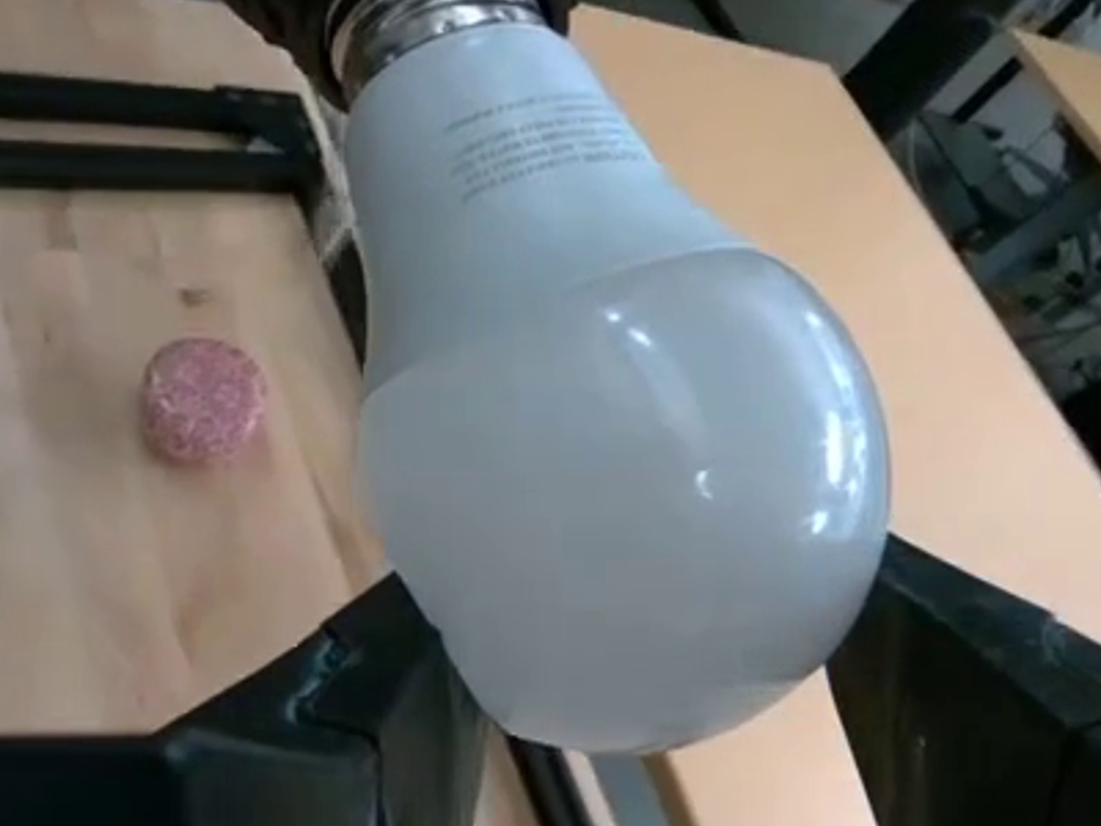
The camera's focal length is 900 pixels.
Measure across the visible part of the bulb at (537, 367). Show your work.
Physical size ≈ 4.3 cm
Opposite edges: (365, 477), (739, 240)
Size in the image = √((739 - 365)² + (477 - 240)²) = 443 px
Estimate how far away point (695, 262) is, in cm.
8.5
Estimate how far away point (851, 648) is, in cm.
9.1
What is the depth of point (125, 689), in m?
0.402
